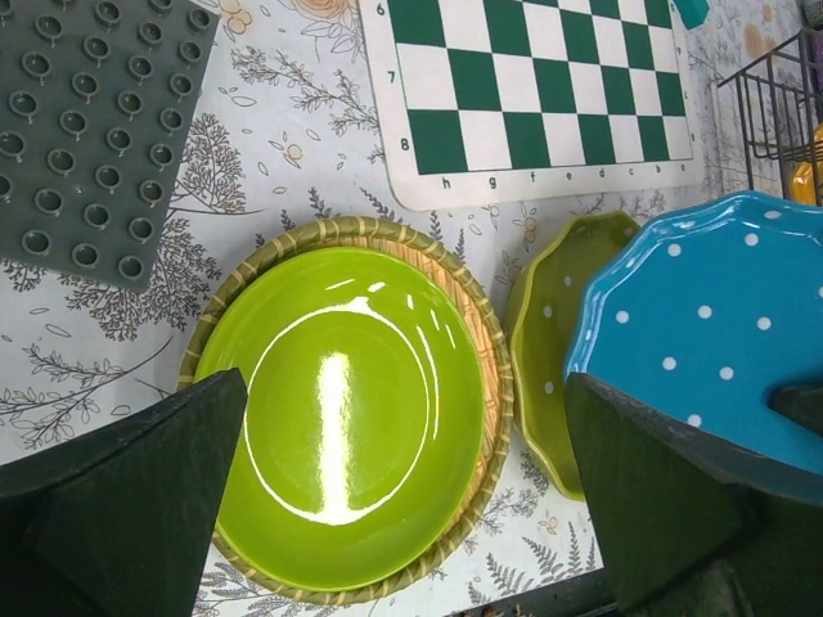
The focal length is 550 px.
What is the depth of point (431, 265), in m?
0.29
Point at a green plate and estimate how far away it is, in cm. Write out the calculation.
Position in the image: (342, 334)
Edge pixels: (321, 250), (367, 584)
Size in pixels = √((367 - 321)² + (584 - 250)²) = 337 px
Real size ≈ 14.9 cm
Depth = focal length × real size / size in pixels = 550 × 14.9 / 337 = 24.3 cm
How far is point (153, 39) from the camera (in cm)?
22.6
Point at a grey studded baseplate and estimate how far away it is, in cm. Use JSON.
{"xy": [28, 95], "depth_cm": 19.9}
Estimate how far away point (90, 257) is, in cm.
20.9
